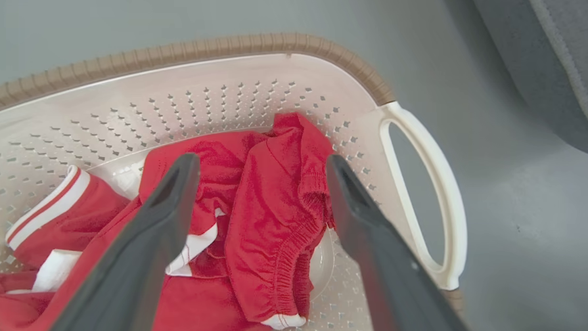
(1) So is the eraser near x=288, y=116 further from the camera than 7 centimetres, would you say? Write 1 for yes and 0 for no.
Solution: not in this picture
